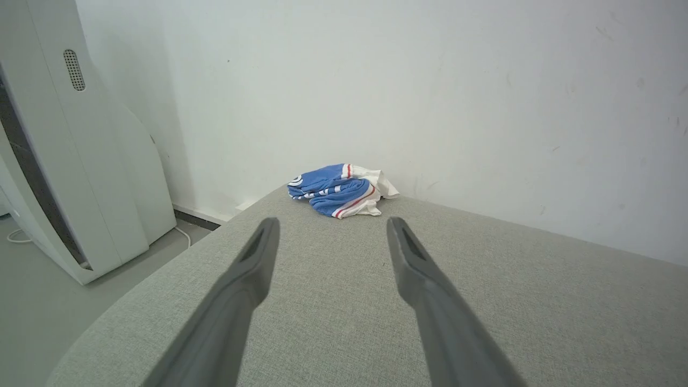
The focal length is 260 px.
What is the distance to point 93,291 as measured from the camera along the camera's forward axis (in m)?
0.737

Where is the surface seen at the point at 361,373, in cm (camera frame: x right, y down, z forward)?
(1.6, 15.3, 21.4)

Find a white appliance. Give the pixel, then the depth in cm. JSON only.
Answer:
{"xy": [69, 162], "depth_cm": 61.1}

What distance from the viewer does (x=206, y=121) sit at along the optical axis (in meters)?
0.810

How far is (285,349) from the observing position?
0.757ft

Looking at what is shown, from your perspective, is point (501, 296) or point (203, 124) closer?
point (501, 296)

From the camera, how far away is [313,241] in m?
0.363

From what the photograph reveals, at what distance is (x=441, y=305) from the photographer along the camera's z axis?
0.225ft

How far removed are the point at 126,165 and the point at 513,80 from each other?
38.84 inches

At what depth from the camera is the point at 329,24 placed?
56.0cm

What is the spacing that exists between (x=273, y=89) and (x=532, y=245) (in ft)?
2.091

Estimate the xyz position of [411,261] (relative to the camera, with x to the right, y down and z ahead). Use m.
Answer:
(0.022, 0.023, 0.083)

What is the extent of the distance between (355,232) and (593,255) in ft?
1.160

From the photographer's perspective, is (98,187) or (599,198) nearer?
(599,198)

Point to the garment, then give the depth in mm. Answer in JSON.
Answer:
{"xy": [341, 190], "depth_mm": 430}

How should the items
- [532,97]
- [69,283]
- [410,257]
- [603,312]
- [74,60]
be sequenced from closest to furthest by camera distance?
1. [410,257]
2. [603,312]
3. [532,97]
4. [74,60]
5. [69,283]

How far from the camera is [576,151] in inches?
19.02

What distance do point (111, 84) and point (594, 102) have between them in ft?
4.501

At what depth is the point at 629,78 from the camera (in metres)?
0.410
